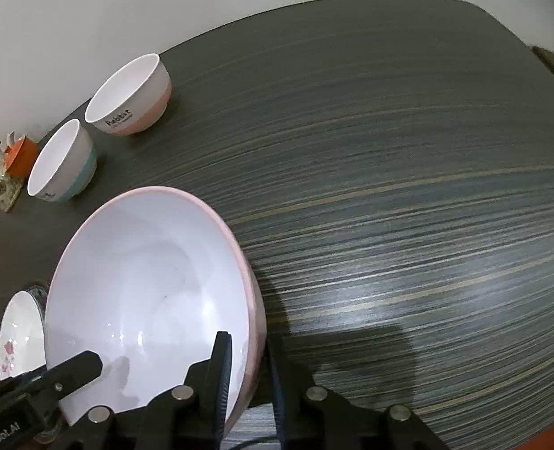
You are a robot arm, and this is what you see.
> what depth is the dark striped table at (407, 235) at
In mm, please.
About 173 mm.
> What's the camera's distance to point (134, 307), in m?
About 0.179 m.
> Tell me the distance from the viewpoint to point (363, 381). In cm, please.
About 14.4 cm.
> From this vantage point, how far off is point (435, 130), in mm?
About 199 mm.
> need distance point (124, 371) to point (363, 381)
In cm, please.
About 16.6 cm.
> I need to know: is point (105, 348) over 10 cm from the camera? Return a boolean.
True
